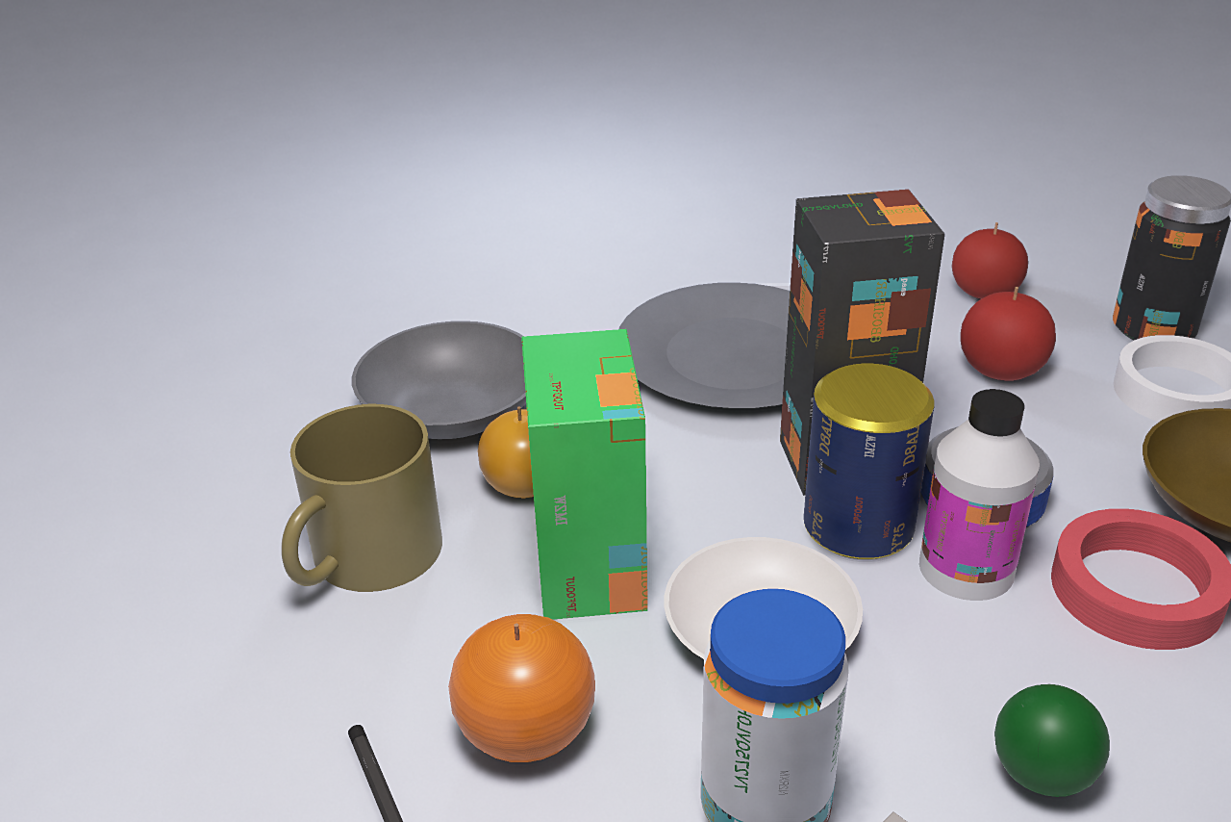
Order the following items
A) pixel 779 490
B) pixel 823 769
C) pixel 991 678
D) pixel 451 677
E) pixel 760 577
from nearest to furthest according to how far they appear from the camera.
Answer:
pixel 823 769 < pixel 451 677 < pixel 991 678 < pixel 760 577 < pixel 779 490

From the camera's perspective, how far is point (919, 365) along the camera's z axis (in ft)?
2.61

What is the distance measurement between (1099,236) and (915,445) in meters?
0.53

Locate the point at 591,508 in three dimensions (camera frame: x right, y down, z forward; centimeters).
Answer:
(-1.4, 5.7, 70.3)

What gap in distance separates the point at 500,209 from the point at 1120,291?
0.59m

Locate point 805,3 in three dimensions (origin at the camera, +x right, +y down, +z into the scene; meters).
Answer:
(0.281, -0.602, 1.784)

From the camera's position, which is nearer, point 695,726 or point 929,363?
point 695,726

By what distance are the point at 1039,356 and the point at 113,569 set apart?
683 millimetres

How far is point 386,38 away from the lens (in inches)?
66.70

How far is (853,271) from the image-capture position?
0.75 meters

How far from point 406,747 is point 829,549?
0.30m

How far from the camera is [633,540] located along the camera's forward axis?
2.364 feet

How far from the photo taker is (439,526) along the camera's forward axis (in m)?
0.80

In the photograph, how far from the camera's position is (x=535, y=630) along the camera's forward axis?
64.4cm

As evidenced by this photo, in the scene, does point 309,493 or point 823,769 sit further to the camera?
point 309,493

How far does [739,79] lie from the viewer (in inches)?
60.18

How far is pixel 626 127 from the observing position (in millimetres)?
1407
